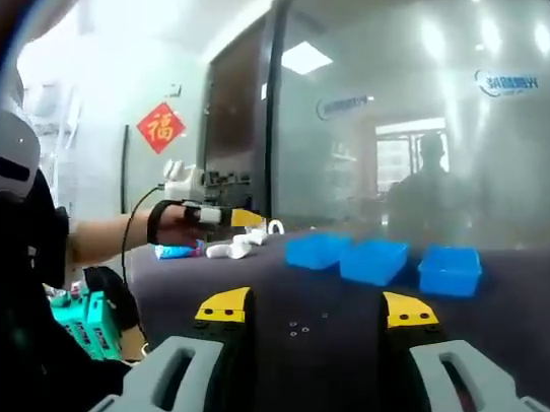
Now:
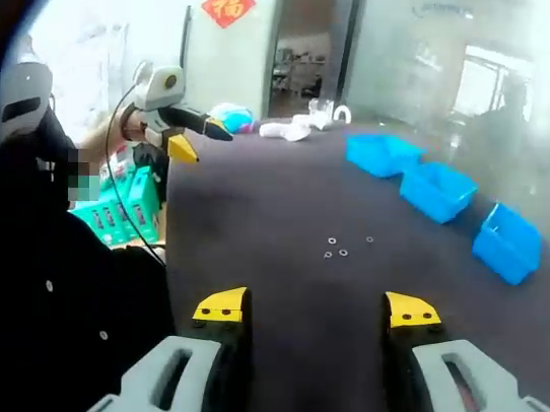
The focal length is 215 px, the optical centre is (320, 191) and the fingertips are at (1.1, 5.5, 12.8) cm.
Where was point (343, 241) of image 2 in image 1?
[302, 322]
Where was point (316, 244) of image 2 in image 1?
[280, 329]
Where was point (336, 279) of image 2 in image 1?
[306, 348]
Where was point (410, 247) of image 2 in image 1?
[362, 309]
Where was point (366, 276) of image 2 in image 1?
[330, 339]
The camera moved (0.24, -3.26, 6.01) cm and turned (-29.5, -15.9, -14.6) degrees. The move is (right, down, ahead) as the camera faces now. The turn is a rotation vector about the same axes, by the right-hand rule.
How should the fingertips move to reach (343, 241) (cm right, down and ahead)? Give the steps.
In image 1: (302, 322)
Lens distortion: too large to triangulate
Depth by eye ≈ 26.7 cm
Right of the camera = (x - centre x) · depth / focal length = (343 - 320) · 26.7 / 215 = 2.9 cm
Down from the camera = (y - centre y) · depth / focal length = (241 - 191) · 26.7 / 215 = 6.2 cm
From the fingertips = (right, down, depth) - fingertips = (2.9, 6.2, 26.7) - (1.1, 5.5, 12.8) = (1.8, 0.7, 13.9) cm
Would the fingertips close on that exact spot? no
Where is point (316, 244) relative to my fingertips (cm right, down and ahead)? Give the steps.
In image 1: (280, 329)
Lens distortion: too large to triangulate
Depth by eye ≈ 25.6 cm
Right of the camera = (x - centre x) · depth / focal length = (316 - 320) · 25.6 / 215 = -0.5 cm
Down from the camera = (y - centre y) · depth / focal length = (244 - 191) · 25.6 / 215 = 6.3 cm
From the fingertips = (right, down, depth) - fingertips = (-0.5, 6.3, 25.6) - (1.1, 5.5, 12.8) = (-1.6, 0.8, 12.8) cm
Would the fingertips close on that exact spot? no
